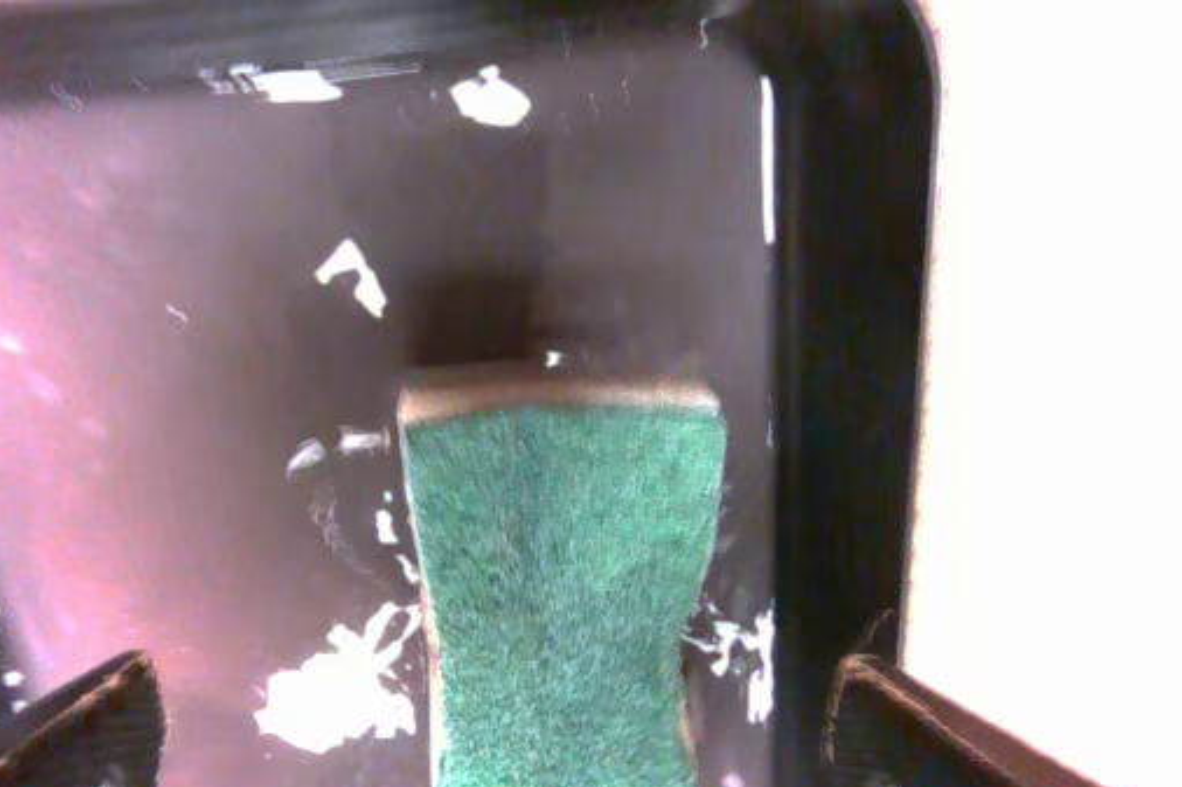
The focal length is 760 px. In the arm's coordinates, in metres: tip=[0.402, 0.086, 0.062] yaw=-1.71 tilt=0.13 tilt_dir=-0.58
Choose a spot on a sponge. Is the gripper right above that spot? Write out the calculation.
Sponge: pixel (561, 468)
Going straight down, the gripper lands at: (485, 567)
Error right in the image ~ 0.012 m
Error up in the image ~ 0.017 m
Image right, in the arm's axes = (cos(yaw), sin(yaw)) = (cos(-1.71), sin(-1.71)) = (-0.139, -0.990)
Image up, in the arm's axes = (-sin(yaw), cos(yaw)) = (0.990, -0.139)
Move = error right * image right + error up * image up = 0.012 * (-0.139, -0.990) + 0.017 * (0.990, -0.139) = (0.015, -0.014) m
Target = tip + move = (0.402, 0.086) + (0.015, -0.014) = (0.417, 0.072) m
Length of the move = sqrt(0.015**2 + (-0.014)**2) = 0.021 m
Lined up (within 0.02 m)? 0.021 >= 0.02, so no
